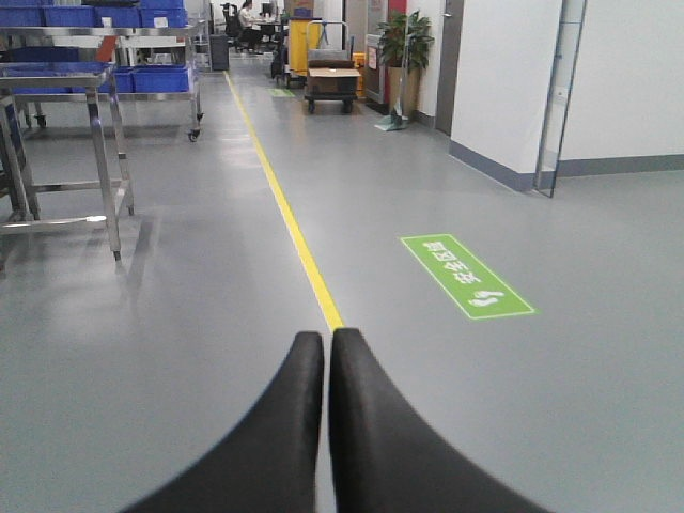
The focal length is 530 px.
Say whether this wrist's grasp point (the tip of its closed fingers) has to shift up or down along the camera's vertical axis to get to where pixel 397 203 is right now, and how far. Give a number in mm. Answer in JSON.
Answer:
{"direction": "up", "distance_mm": 200}

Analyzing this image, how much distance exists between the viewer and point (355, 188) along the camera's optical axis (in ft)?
10.78

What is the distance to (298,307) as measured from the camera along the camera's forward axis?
1.96 meters

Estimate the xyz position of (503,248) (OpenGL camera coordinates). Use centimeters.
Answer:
(80.2, -7.2, -247.3)

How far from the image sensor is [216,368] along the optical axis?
162.7cm

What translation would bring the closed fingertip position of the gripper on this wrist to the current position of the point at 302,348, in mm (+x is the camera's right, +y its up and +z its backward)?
(-6, 7, 15)

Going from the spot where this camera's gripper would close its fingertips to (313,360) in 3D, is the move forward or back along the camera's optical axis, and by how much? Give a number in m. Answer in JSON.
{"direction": "back", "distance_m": 0.021}

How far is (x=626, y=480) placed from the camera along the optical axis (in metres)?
1.25

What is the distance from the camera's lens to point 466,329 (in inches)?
72.29

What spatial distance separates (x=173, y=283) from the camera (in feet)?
6.97

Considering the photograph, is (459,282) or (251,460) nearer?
(251,460)

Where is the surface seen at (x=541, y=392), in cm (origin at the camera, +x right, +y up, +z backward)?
(60.5, -46.1, -153.9)

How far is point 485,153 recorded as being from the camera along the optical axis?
11.784 feet

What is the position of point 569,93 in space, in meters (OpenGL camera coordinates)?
(1.336, 0.786, -3.006)

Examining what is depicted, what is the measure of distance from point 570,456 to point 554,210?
191.5 cm

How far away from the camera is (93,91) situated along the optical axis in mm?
2056

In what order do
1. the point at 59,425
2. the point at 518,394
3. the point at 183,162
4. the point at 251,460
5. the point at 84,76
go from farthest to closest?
1. the point at 183,162
2. the point at 84,76
3. the point at 518,394
4. the point at 59,425
5. the point at 251,460

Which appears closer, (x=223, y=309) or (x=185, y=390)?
(x=185, y=390)

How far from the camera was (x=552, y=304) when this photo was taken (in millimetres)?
2005

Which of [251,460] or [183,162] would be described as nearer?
[251,460]

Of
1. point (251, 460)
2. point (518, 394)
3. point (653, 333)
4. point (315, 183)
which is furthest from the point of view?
point (315, 183)

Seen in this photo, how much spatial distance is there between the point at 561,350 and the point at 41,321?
5.810ft

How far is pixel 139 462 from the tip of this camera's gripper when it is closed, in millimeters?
1367

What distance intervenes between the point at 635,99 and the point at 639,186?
0.56 metres

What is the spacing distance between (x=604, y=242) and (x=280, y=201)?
5.545 feet

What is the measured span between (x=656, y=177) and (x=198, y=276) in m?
3.15

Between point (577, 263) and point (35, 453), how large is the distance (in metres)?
2.12
